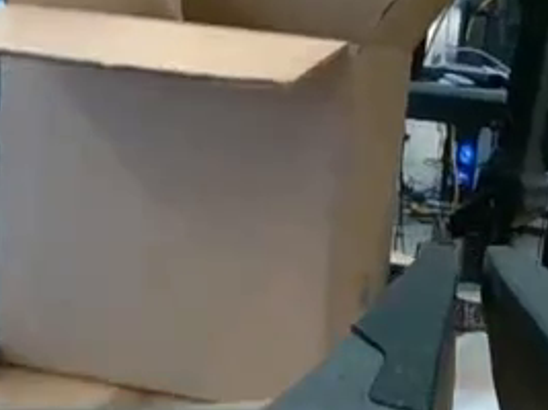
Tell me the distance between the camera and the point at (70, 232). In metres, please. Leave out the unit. 0.487
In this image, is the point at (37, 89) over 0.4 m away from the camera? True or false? true
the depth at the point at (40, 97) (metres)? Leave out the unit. 0.474
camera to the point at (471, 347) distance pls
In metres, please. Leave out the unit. 0.588
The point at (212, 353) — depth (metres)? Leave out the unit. 0.494
